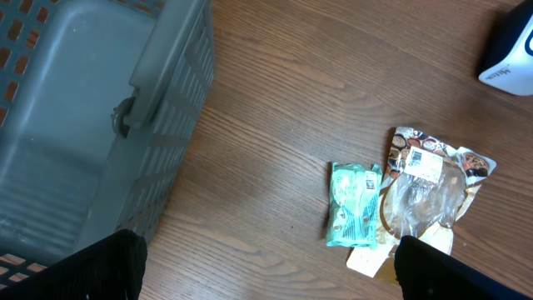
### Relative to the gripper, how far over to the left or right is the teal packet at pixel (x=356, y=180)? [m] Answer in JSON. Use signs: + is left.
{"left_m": -0.128}

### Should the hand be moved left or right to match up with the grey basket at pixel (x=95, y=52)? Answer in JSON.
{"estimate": "left"}

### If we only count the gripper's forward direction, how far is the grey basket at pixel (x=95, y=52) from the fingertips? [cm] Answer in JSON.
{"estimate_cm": 33.1}

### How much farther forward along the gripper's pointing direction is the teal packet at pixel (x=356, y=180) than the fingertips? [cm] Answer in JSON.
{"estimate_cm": 26.1}

